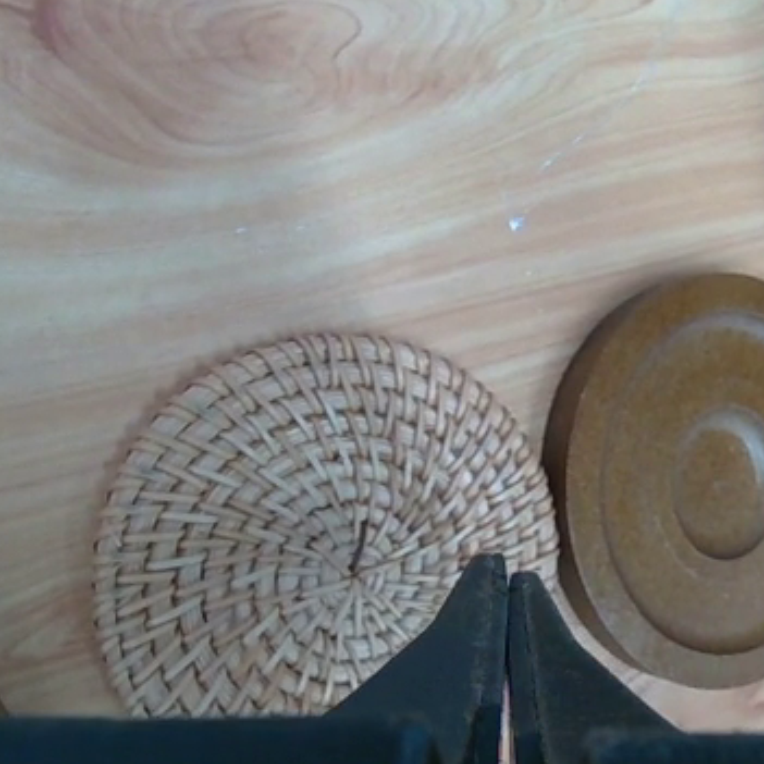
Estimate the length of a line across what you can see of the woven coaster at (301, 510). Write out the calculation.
Actual span ~ 9.5 cm
Opposite edges: (98, 638), (496, 405)
Span in pixels = sqrt((496 - 98)**2 + (638 - 405)**2) = 461 px
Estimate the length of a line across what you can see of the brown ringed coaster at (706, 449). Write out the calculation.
Actual span ~ 10.7 cm
Opposite edges: (684, 281), (737, 684)
Span in pixels = sqrt((737 - 684)**2 + (684 - 281)**2) = 406 px
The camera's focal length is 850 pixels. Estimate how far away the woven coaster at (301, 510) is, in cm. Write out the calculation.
Depth = focal length * actual span / span in pixels = 850 * 9.5 / 461 = 17.5 cm
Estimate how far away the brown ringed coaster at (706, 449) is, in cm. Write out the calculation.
Depth = focal length * actual span / span in pixels = 850 * 10.7 / 406 = 22.4 cm
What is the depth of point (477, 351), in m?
0.197
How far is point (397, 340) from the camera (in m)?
0.186
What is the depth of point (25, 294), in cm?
14.9
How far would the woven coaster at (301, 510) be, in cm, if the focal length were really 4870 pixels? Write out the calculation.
Depth = focal length * actual span / span in pixels = 4870 * 9.5 / 461 = 100.4 cm
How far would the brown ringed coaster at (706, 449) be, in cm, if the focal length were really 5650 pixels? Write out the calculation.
Depth = focal length * actual span / span in pixels = 5650 * 10.7 / 406 = 148.9 cm
